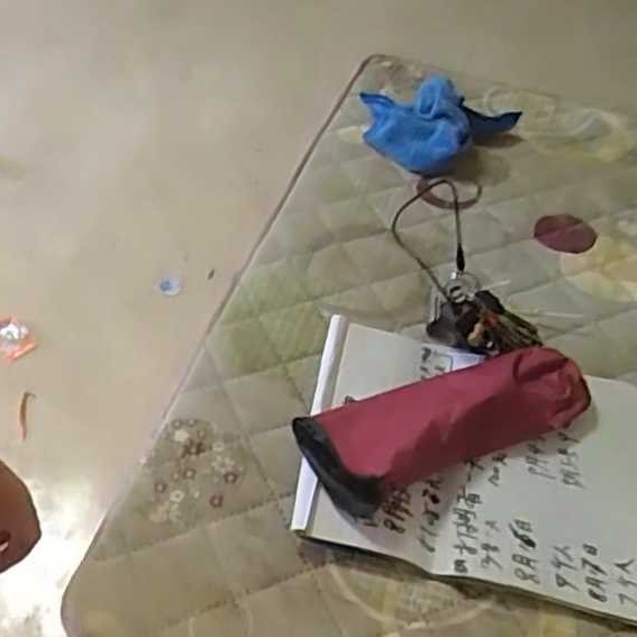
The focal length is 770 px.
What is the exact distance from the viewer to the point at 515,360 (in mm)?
643

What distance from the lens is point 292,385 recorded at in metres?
0.67

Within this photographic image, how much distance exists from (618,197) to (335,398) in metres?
0.43

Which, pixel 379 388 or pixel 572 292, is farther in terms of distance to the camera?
pixel 572 292

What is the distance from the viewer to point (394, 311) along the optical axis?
0.73 metres

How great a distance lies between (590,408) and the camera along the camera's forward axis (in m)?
0.64

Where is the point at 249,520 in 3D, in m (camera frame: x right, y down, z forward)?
(-0.052, 0.152, 0.576)

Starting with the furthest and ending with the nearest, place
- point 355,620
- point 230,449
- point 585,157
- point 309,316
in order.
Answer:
point 585,157 > point 309,316 > point 230,449 > point 355,620

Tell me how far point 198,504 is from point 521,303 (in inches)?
13.96

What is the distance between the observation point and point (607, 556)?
0.57 metres

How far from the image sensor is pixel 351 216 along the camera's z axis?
31.98 inches

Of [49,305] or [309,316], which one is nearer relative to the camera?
[309,316]

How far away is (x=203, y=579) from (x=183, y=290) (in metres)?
1.26

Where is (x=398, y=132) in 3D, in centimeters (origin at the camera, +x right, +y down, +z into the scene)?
(9.1, -21.4, 88.5)

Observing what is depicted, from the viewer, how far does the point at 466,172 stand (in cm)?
87.2

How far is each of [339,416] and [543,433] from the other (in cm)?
16.3

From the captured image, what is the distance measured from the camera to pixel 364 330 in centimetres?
69.4

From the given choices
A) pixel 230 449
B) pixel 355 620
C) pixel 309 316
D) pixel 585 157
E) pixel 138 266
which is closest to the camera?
pixel 355 620

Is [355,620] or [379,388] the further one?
[379,388]

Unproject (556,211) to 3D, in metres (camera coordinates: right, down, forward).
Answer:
(0.251, -0.113, 0.829)

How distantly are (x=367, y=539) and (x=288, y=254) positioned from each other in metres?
0.32

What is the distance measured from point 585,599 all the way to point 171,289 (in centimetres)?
130.7

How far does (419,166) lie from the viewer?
872mm
